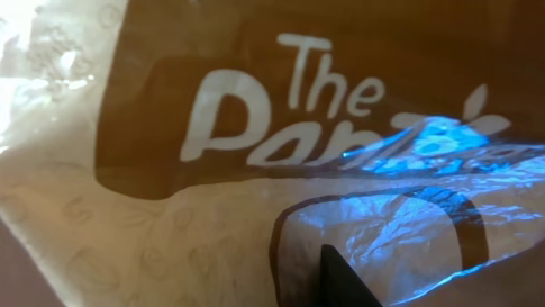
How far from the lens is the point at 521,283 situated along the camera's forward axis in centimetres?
24.4

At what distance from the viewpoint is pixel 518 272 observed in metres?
0.239

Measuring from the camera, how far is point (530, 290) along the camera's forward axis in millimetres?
247

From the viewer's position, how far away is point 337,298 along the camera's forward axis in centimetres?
6.8
